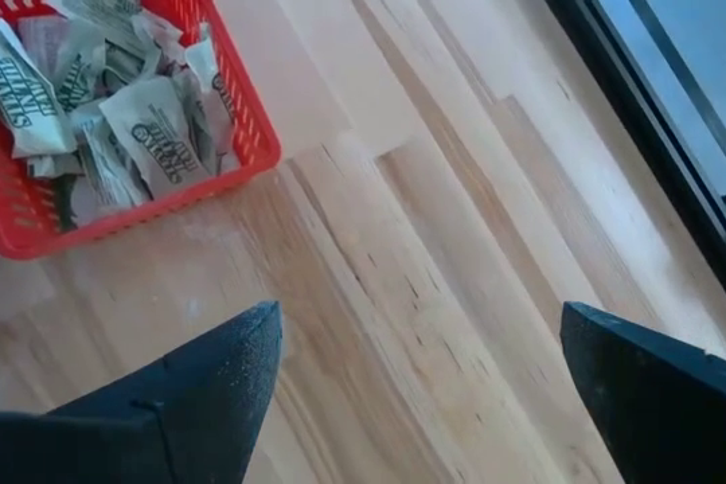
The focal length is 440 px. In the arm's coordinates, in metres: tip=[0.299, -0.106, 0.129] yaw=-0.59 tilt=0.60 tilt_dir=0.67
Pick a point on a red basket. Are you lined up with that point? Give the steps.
Red basket: at (12, 199)
Going straight down, the gripper lands at: (352, 328)
Offset right in the picture ≈ -0.148 m
Offset up in the picture ≈ 0.049 m
Picture right, in the arm's axes = (cos(yaw), sin(yaw)) = (cos(-0.59), sin(-0.59)) = (0.831, -0.556)
Picture up, in the arm's axes = (-sin(yaw), cos(yaw)) = (0.556, 0.831)
Move = offset right × picture right + offset up × picture up = -0.148 × (0.831, -0.556) + 0.049 × (0.556, 0.831) = (-0.096, 0.123) m
Target = tip + move = (0.299, -0.106) + (-0.096, 0.123) = (0.203, 0.017) m
Distance to move = √((-0.096)² + 0.123²) = 0.156 m
Lined up (within 0.02 m)? 0.156 ≥ 0.02, so no
